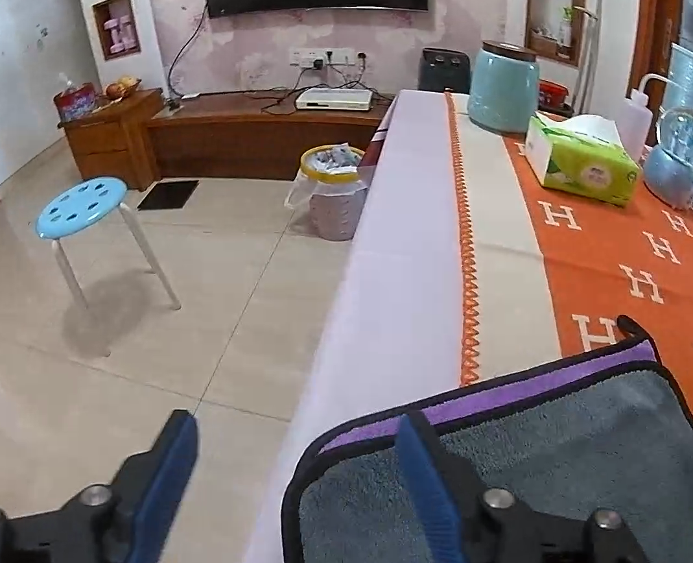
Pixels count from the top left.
How far away from the viewer does the point at (x=39, y=148) sit?
Options: 2.5 metres | 3.5 metres | 1.8 metres | 1.2 metres
2.5 metres
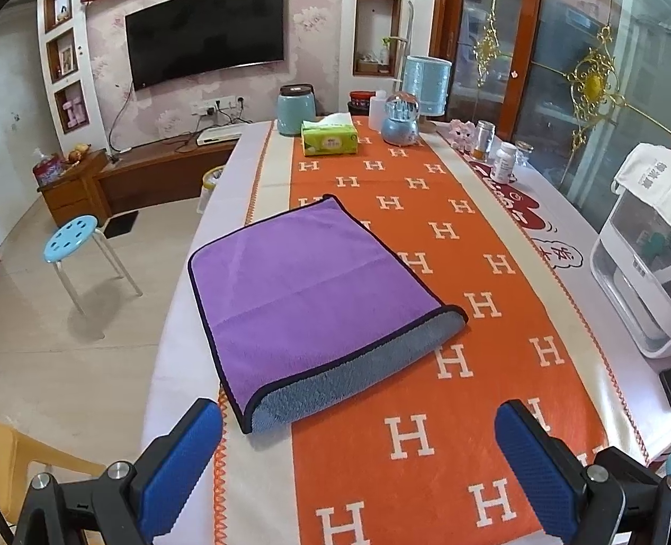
How far away from the viewer does the point at (x=422, y=157) sit?
Options: 1.7 metres | 0.8 metres
0.8 metres
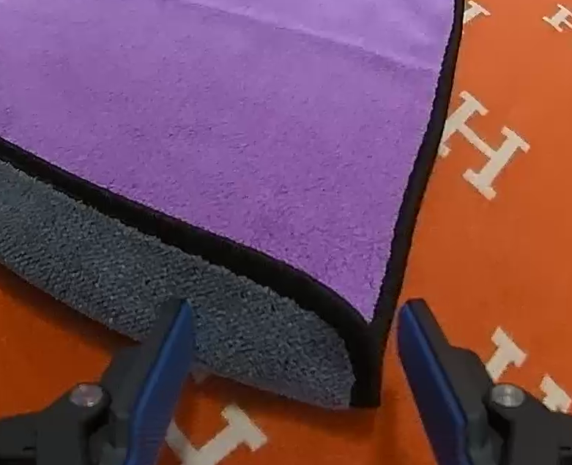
How far away from the viewer does the point at (x=542, y=86) sit in metres? A rough figure will do.
0.2 metres
